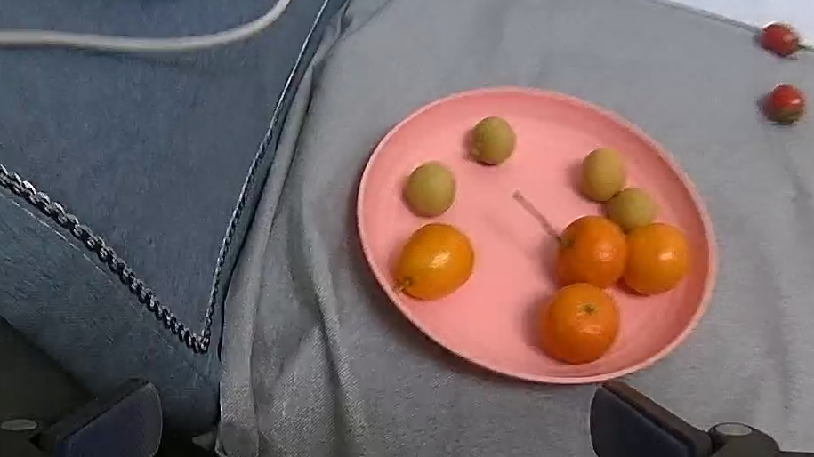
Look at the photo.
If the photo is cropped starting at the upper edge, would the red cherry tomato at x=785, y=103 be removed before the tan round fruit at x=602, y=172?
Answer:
yes
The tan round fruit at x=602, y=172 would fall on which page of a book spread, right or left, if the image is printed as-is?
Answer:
right
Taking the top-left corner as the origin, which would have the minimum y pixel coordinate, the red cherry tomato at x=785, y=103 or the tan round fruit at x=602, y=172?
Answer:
the red cherry tomato
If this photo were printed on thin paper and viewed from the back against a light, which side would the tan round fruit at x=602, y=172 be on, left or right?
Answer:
left
